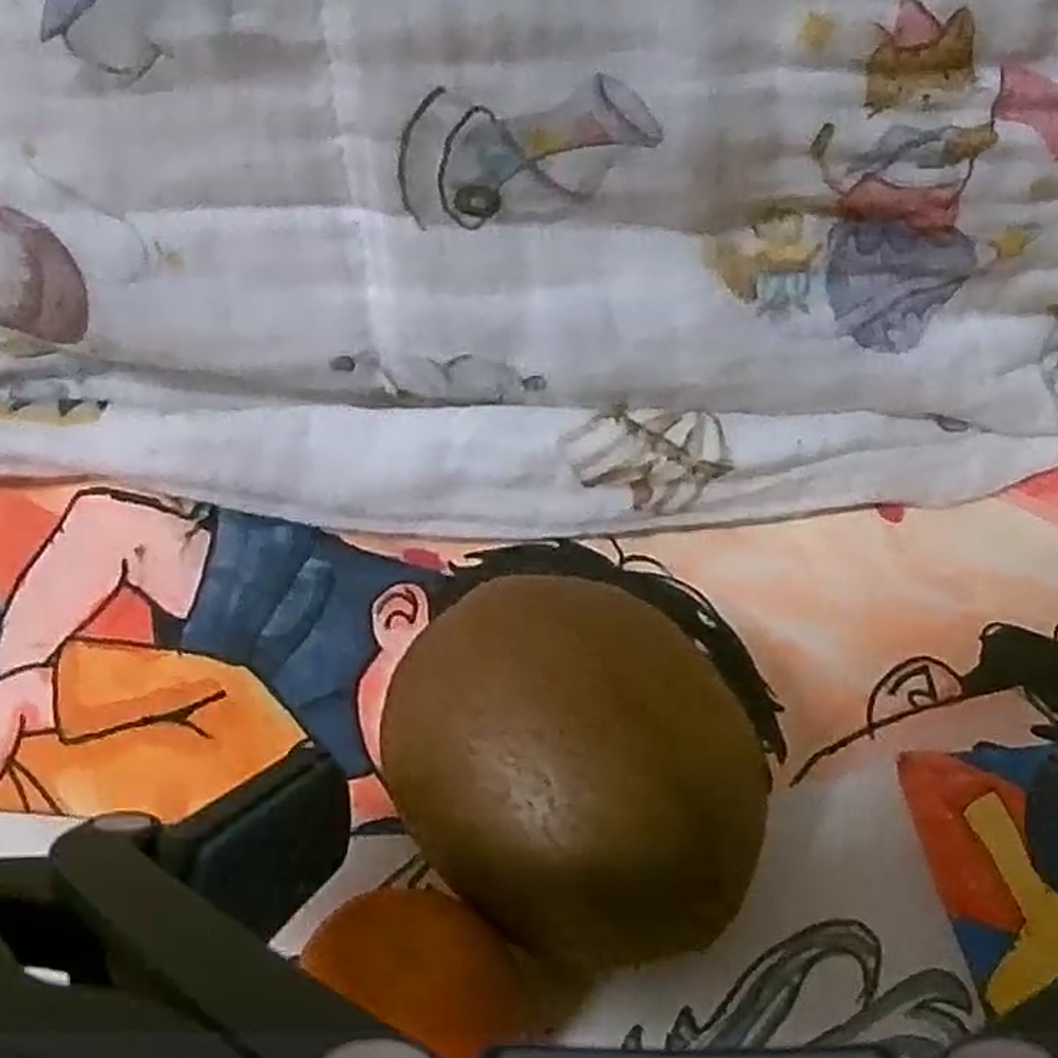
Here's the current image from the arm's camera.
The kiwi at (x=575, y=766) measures 0.064 metres across.
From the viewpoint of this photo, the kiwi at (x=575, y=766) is 0.143 metres away.
